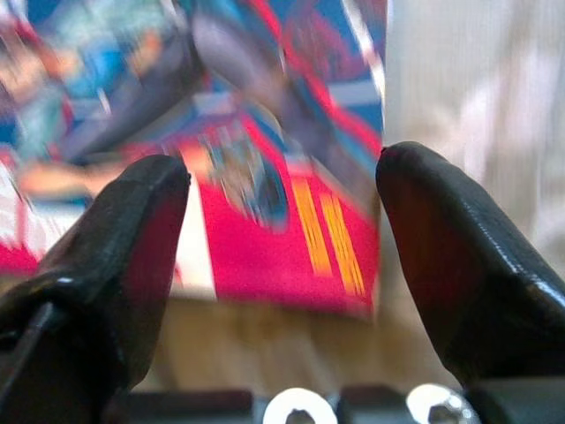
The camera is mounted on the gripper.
What's the spatial distance between the surface at (371, 228) and the surface at (227, 314) (centimetres)? Roughly is fine.
6
Looking at this photo, what's the depth of the surface at (17, 109) (centimetres)? Roughly is fine.
15
From the camera, how far is the surface at (430, 23) (centimetres)? Roughly is fine.
12
How far back from the lens is the surface at (371, 228) (centimetres)? Roughly is fine.
10
Depth of the surface at (227, 314) from the viewer (centimetres)? Roughly is fine.
12
what is distance of the surface at (323, 275) to the camera
In centimetres, please. Roughly is fine.
10
If I'm looking through this camera, how far away is the surface at (262, 335) (centimetres)? Roughly is fine.
12
Please tell me the depth of the surface at (256, 317) as seen from the camera. In centimetres, please. Roughly is fine.
12
